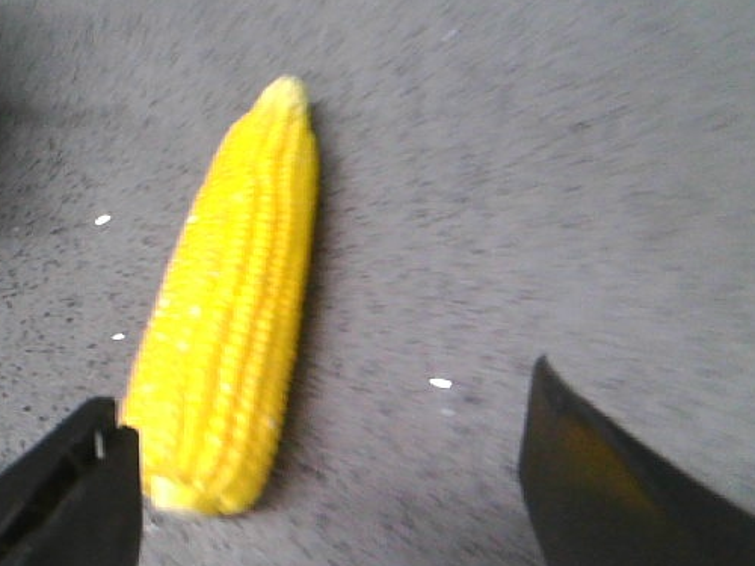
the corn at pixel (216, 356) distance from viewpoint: 23.9 cm
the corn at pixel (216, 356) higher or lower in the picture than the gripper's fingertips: higher
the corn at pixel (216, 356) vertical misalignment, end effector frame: down 4.7 cm
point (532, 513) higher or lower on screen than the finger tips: lower
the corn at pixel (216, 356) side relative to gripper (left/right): left
